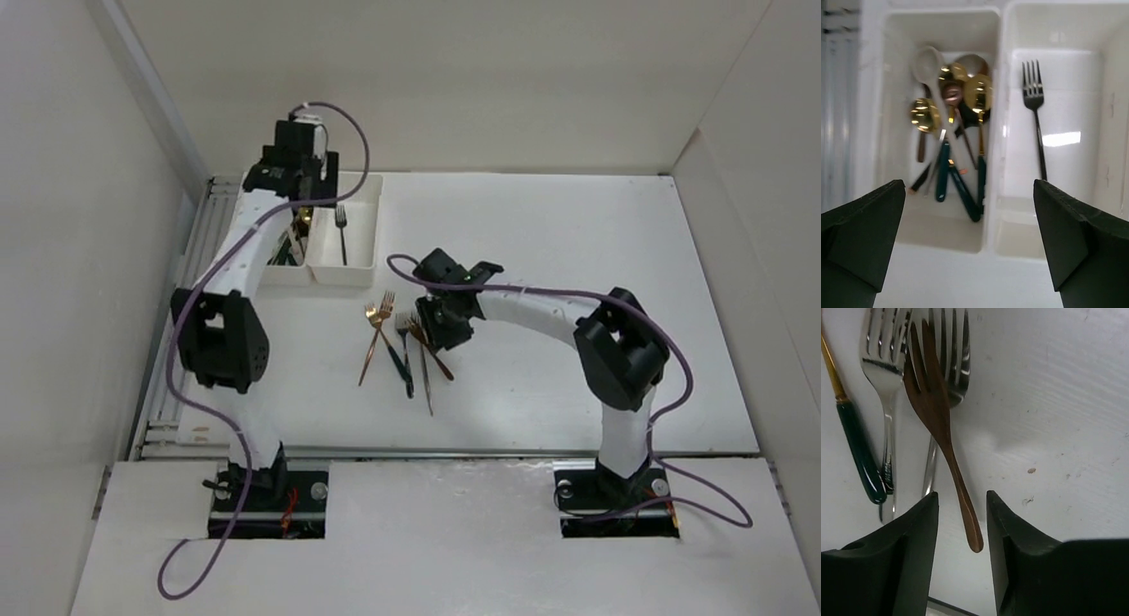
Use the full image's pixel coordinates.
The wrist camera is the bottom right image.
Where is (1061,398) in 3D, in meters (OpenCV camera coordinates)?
(0.050, -0.036, 0.145)

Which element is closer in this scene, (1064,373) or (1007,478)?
(1064,373)

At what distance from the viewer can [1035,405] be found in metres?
0.150

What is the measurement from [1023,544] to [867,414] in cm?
14.1

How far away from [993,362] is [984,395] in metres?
0.019

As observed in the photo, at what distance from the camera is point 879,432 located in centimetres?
17.5

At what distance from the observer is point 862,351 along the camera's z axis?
5.48 inches

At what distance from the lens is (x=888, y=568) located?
59 mm

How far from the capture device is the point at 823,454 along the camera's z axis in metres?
0.196

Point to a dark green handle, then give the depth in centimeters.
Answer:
[861,455], 17.8 centimeters

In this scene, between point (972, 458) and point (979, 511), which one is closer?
point (972, 458)

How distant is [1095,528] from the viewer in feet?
0.635

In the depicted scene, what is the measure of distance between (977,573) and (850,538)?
0.132 metres

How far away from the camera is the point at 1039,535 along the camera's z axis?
0.269ft

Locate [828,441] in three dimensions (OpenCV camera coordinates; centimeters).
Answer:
(-11.1, -1.6, 18.8)

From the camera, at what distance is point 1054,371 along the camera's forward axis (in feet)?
0.454

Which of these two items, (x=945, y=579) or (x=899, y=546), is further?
(x=945, y=579)

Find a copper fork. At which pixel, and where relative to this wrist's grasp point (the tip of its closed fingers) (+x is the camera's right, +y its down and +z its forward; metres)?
(932, 404), offset (-0.016, -0.052, -0.007)

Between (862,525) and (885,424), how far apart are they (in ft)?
0.387
